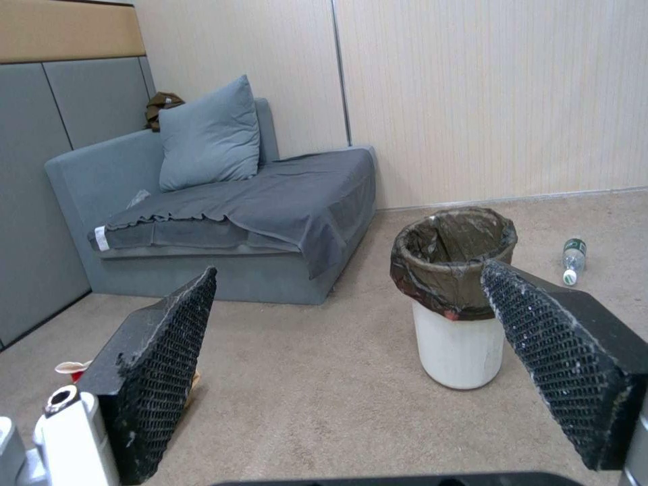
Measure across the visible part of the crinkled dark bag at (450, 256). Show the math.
Real span ≈ 25.2 cm
Endpoints: (433, 311), (466, 207)
Apparent span = √((466 − 433)² + (311 − 207)²) = 109 px
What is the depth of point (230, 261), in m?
1.227
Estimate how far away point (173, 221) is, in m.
1.235
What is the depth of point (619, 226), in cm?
113.8
